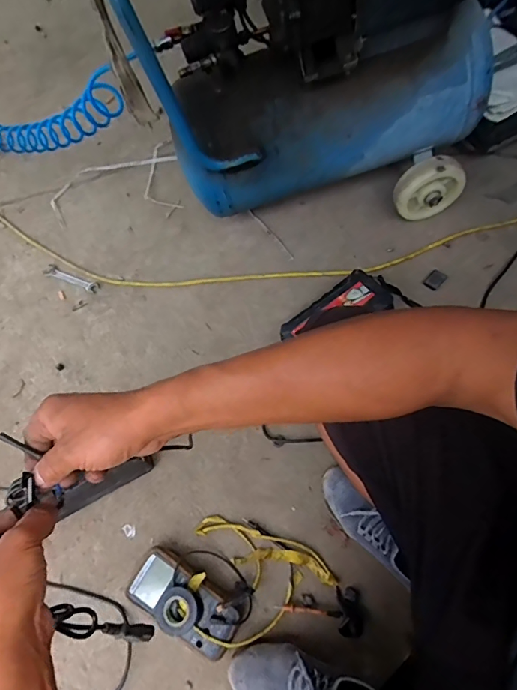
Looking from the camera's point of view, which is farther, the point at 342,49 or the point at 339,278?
the point at 339,278

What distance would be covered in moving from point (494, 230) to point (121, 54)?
26.84 inches

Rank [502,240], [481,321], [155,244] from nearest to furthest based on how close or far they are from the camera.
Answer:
1. [481,321]
2. [502,240]
3. [155,244]

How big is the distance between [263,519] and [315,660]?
7.96 inches

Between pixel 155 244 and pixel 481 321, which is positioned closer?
pixel 481 321

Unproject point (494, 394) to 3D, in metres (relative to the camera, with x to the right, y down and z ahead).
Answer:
(0.166, 0.035, 0.296)

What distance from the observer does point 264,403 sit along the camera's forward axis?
1.097 feet

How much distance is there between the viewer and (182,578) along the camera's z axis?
2.108 ft

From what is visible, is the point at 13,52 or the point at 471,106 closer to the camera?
the point at 471,106

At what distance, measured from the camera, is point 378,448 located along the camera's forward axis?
0.405m

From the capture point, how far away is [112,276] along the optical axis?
92.1 cm

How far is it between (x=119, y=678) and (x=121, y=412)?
0.553 metres

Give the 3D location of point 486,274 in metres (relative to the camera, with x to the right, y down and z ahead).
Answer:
(0.407, -0.125, 0.750)

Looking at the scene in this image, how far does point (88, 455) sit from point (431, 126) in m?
0.723

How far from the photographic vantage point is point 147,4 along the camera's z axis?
45.99 inches

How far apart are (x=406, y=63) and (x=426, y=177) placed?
179 millimetres

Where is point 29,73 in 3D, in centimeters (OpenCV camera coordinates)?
(-62.7, -74.2, 115.3)

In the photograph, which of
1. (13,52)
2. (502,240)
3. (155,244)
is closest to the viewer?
(502,240)

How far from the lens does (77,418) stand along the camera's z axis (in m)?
0.319

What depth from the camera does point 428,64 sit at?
67.3cm

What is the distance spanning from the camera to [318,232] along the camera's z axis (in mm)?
875

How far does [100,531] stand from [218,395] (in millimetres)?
539

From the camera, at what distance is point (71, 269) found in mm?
934
